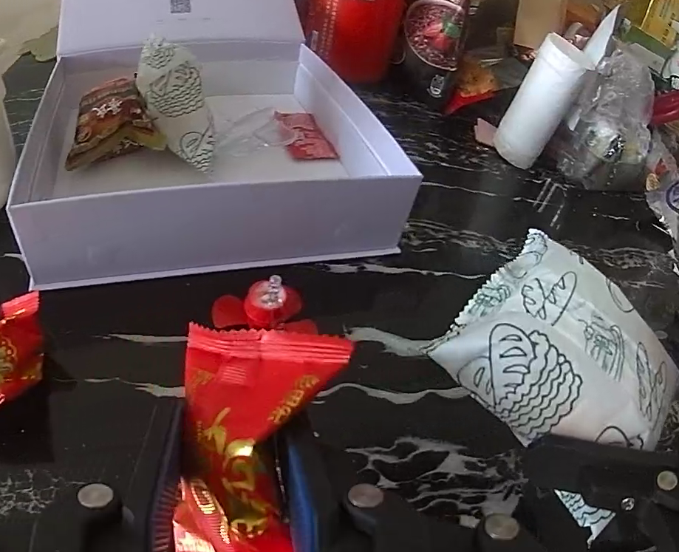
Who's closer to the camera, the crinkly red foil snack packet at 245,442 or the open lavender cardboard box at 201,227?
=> crinkly red foil snack packet
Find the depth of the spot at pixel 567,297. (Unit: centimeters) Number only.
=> 13.7
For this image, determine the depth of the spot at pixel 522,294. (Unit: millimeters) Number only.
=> 143
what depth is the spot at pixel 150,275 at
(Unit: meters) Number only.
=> 0.234
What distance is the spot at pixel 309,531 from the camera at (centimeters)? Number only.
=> 7.4
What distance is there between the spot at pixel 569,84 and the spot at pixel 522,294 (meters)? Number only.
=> 0.313
